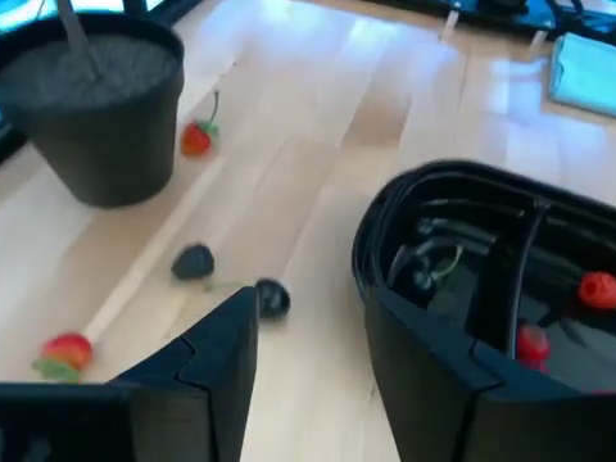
Prompt: When the red berry at (602, 290) and the strawberry at (200, 132) are slid together sideways, which edge of the strawberry at (200, 132) makes contact, right or left?
Response: right

Prompt: If the wrist turned the camera away from the dark cherry at (191, 268), would it be turning left or right?
Response: right

Prompt: In a pixel editor, which arrow, right or left, would you hold to drag a marker placed on the strawberry at (200, 132) over to the red berry at (602, 290)?
Response: right

Prompt: If y counts upward from the bottom of the image, does max(y of the strawberry at (200, 132), y of the red berry at (602, 290)) equal the y of the strawberry at (200, 132)?
Response: yes

